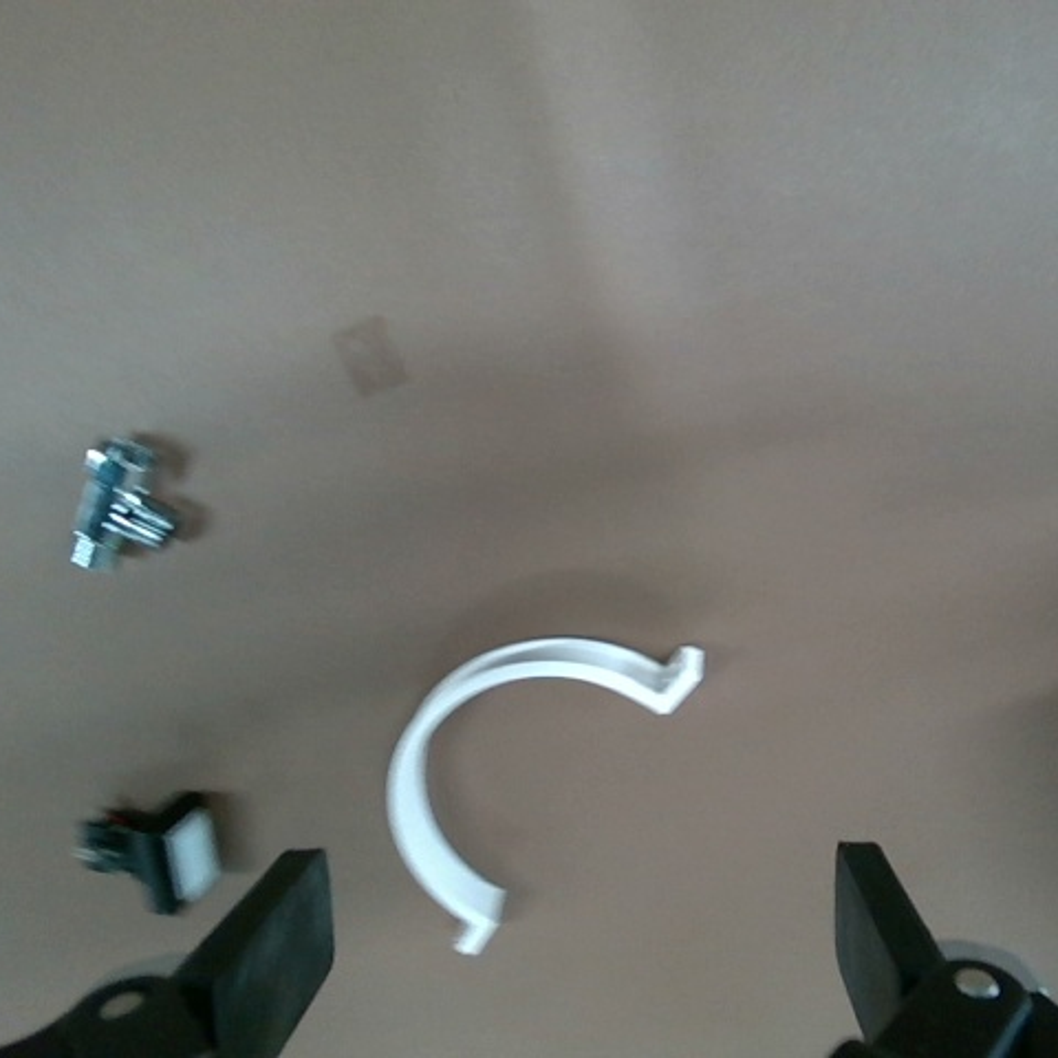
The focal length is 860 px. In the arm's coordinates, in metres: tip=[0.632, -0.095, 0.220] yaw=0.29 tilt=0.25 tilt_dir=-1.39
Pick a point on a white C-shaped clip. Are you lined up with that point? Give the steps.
White C-shaped clip: pixel (413, 792)
Going straight down, the gripper lands at: (630, 511)
Gap right in the picture ~ -0.109 m
Gap up in the picture ~ -0.142 m
Picture right, in the arm's axes = (cos(yaw), sin(yaw)) = (cos(0.29), sin(0.29)) = (0.958, 0.286)
Picture up, in the arm's axes = (-sin(yaw), cos(yaw)) = (-0.286, 0.958)
Move = gap right * picture right + gap up * picture up = -0.109 * (0.958, 0.286) + (-0.142) * (-0.286, 0.958) = (-0.064, -0.167) m
Target = tip + move = (0.632, -0.095) + (-0.064, -0.167) = (0.568, -0.262) m
Length of the move = sqrt((-0.064)**2 + (-0.167)**2) = 0.179 m
Lined up (within 0.02 m)? 0.179 >= 0.02, so no
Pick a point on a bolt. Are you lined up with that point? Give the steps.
Bolt: pixel (115, 501)
Going straight down, the gripper lands at: (630, 511)
Gap right in the picture ~ -0.221 m
Gap up in the picture ~ 0.011 m
Picture right, in the arm's axes = (cos(yaw), sin(yaw)) = (cos(0.29), sin(0.29)) = (0.958, 0.286)
Picture up, in the arm's axes = (-sin(yaw), cos(yaw)) = (-0.286, 0.958)
Move = gap right * picture right + gap up * picture up = -0.221 * (0.958, 0.286) + 0.011 * (-0.286, 0.958) = (-0.215, -0.053) m
Target = tip + move = (0.632, -0.095) + (-0.215, -0.053) = (0.417, -0.148) m
Length of the move = sqrt((-0.215)**2 + (-0.053)**2) = 0.221 m
Lined up (within 0.02 m)? 0.221 >= 0.02, so no
